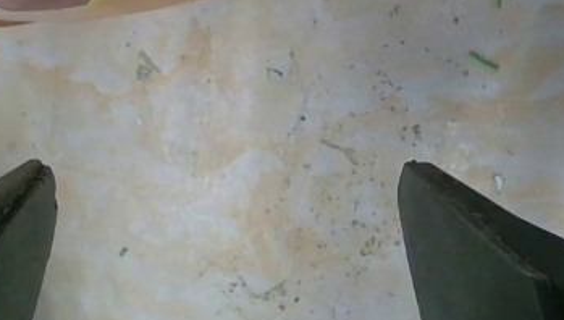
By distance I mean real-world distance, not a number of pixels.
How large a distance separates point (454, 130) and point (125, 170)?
13.8cm

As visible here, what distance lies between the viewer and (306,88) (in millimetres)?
248

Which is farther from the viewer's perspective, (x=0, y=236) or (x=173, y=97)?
(x=173, y=97)

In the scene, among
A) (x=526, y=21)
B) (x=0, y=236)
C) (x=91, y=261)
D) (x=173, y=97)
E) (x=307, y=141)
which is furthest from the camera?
(x=91, y=261)

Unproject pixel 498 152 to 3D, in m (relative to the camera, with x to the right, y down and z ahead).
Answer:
(0.068, -0.003, 0.226)

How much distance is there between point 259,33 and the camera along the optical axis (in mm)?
251

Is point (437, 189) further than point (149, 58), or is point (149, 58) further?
point (149, 58)

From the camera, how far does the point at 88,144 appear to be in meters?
0.299

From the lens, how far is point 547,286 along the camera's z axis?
0.283 feet

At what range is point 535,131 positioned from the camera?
0.720 feet

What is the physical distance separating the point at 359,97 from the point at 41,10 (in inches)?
4.38

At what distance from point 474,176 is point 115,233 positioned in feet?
0.509

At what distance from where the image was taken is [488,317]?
0.336 feet

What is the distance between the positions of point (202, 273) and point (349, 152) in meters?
0.085

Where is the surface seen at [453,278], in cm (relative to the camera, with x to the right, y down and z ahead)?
(2.8, 1.9, 11.8)

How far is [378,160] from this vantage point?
24.4cm

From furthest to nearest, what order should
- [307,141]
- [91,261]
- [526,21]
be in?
[91,261], [307,141], [526,21]

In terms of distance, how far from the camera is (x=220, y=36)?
0.845ft

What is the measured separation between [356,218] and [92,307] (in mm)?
139

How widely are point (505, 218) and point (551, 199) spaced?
121mm

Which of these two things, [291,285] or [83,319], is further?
[83,319]

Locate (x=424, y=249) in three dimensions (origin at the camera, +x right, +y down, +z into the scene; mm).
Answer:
(27, 16, 136)

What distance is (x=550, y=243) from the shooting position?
102mm
